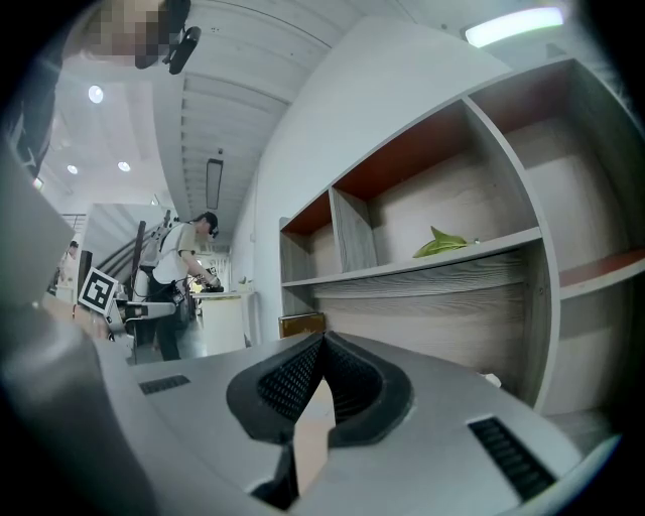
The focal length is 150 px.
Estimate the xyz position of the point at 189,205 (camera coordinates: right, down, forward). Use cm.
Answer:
(-274.2, -107.6, 245.8)

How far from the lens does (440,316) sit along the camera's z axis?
0.812ft

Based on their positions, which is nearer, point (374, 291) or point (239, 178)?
point (374, 291)

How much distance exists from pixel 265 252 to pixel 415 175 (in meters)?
1.12

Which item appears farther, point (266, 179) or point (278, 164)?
point (266, 179)

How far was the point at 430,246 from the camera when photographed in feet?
0.66

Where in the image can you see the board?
[313,433]

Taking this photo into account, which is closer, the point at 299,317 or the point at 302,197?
the point at 299,317

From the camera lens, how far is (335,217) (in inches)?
12.51

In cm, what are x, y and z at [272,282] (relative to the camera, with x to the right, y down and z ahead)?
(-34.7, 17.4, 100.7)

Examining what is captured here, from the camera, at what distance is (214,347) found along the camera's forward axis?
79.9 centimetres

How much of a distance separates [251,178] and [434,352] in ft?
9.29

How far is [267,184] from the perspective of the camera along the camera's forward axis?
4.251 feet

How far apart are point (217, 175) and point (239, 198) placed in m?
1.08

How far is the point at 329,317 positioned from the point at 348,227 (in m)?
0.33

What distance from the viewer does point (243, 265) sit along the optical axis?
2.03m

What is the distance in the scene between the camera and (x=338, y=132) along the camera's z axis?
535mm

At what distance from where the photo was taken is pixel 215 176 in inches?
62.54
